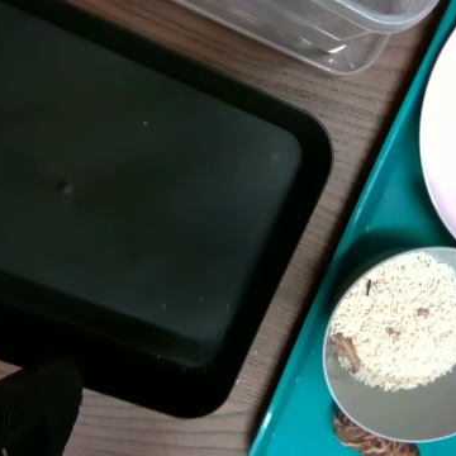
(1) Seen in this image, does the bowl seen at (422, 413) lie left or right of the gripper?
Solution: right
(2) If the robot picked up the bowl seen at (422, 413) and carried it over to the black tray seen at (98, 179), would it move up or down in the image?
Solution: up
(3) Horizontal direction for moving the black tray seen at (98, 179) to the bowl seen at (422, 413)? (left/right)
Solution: right
